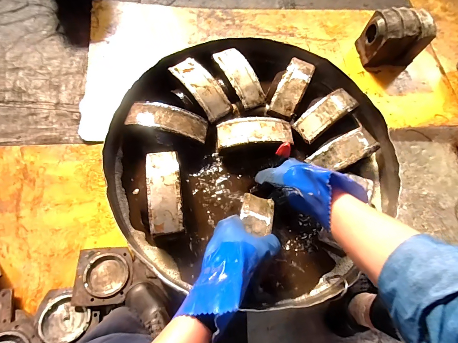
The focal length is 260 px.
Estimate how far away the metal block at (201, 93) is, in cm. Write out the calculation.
Edge pixels: (181, 62), (224, 116)
Actual size ≈ 15.2 cm
Apparent size = √((224 − 181)² + (116 − 62)²) = 69 px
Depth = focal length × actual size ÷ apparent size = 260 × 15.2 ÷ 69 = 57.3 cm
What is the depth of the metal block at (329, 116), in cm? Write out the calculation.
Edge pixels: (299, 134), (349, 94)
Actual size ≈ 14.0 cm
Apparent size = √((349 − 299)² + (134 − 94)²) = 64 px
Depth = focal length × actual size ÷ apparent size = 260 × 14.0 ÷ 64 = 56.9 cm
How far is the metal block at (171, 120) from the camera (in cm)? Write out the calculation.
Edge pixels: (129, 110), (207, 129)
Actual size ≈ 16.5 cm
Apparent size = √((207 − 129)² + (129 − 110)²) = 80 px
Depth = focal length × actual size ÷ apparent size = 260 × 16.5 ÷ 80 = 53.6 cm
